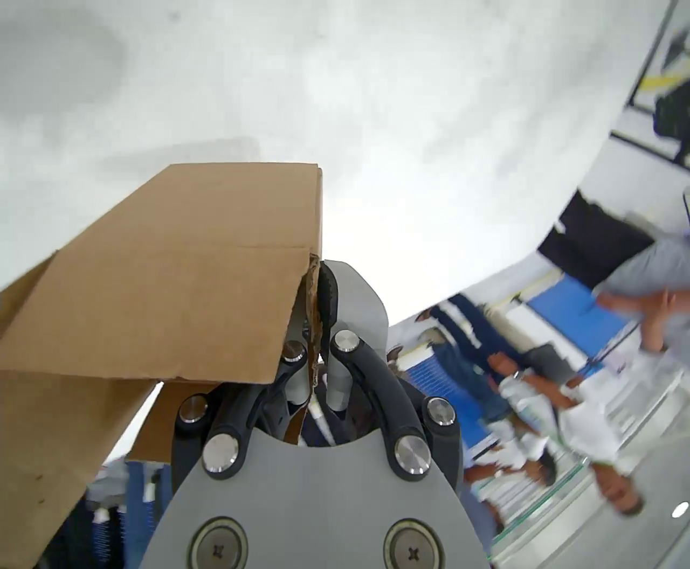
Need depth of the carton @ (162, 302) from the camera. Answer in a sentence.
The carton @ (162, 302) has a depth from the camera of 68 mm.
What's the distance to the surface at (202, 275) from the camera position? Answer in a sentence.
The camera is separated from the surface at (202, 275) by 75 mm.
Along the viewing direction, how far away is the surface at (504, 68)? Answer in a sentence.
The surface at (504, 68) is at a depth of 227 mm.
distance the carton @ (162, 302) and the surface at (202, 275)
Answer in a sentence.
The surface at (202, 275) lies at a distance from the carton @ (162, 302) of about 12 mm.
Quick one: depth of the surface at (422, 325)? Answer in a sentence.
The surface at (422, 325) lies at roughly 2391 mm from the camera.
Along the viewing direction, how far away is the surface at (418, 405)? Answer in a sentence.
The distance between the lens and the surface at (418, 405) is 75 mm.
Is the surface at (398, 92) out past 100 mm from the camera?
yes
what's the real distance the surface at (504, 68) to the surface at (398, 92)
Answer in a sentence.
distance from the surface at (504, 68) to the surface at (398, 92) is roughly 123 mm
